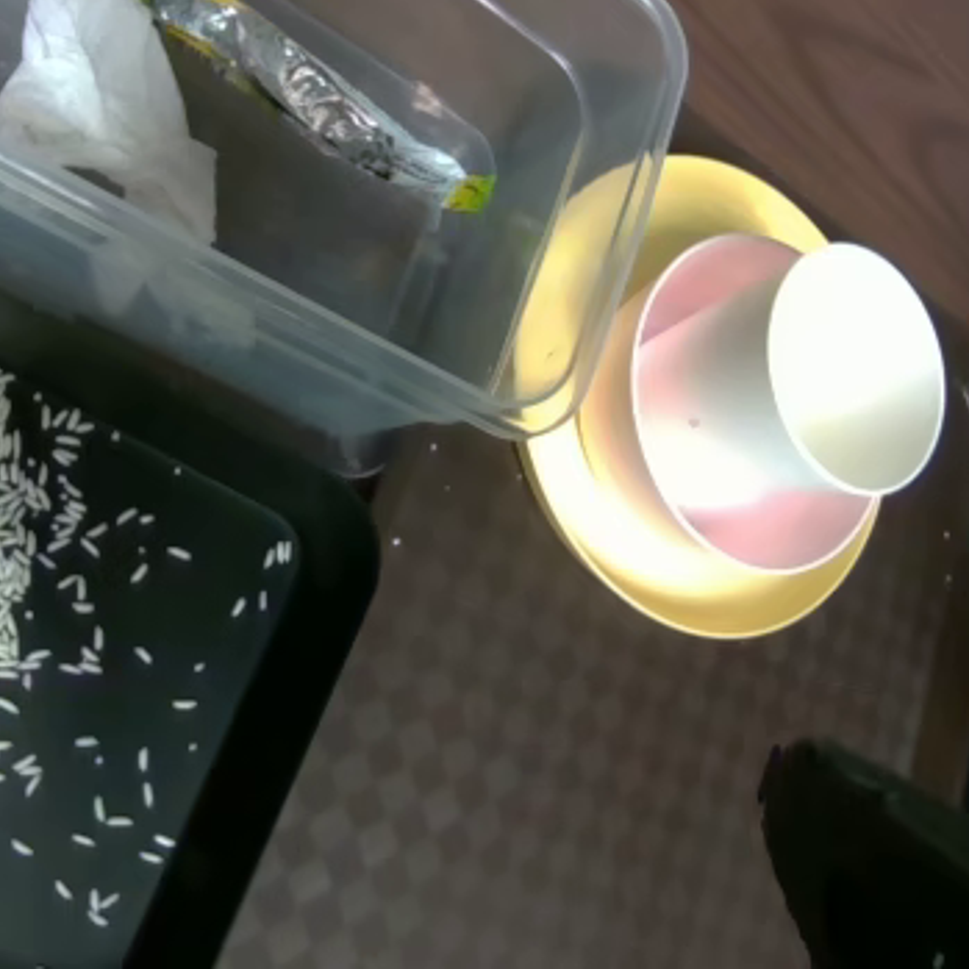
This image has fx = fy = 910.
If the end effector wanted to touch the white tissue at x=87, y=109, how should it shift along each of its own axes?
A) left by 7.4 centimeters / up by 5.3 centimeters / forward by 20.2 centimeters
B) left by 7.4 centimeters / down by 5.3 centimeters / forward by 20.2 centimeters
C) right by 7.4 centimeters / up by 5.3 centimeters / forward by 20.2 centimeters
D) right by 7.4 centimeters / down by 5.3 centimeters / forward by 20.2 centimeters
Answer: A)
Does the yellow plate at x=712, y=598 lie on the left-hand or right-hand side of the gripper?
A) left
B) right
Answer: B)
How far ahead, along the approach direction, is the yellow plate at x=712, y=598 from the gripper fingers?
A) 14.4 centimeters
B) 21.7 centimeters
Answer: B)
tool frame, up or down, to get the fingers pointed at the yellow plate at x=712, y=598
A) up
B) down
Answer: B)
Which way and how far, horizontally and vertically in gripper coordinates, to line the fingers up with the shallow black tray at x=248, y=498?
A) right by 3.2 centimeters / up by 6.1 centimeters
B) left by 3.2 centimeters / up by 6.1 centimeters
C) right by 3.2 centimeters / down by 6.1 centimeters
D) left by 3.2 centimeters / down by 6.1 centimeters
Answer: D)
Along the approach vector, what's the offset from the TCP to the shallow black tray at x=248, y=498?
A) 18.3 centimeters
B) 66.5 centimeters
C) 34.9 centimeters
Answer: A)
